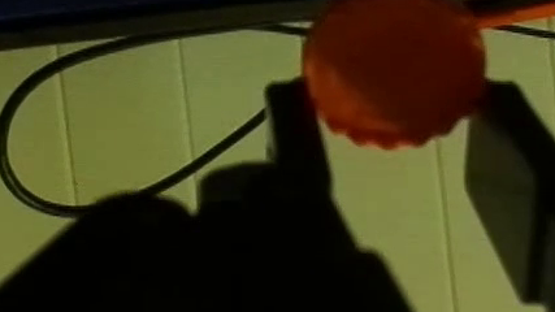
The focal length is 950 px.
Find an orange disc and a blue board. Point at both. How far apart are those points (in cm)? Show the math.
Orange disc: at (394, 64), depth ≈ 15.9 cm
Blue board: at (12, 1), depth ≈ 16.3 cm
Difference across the image ≈ 6.5 cm
Depth difference = 16.3 − 15.9 = 0.4 cm
Distance = √(difference across the image² + depth difference²) = √(6.5² + 0.4²) = 6.5 cm
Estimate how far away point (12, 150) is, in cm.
64.0
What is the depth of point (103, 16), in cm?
17.0
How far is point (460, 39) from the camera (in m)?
0.158
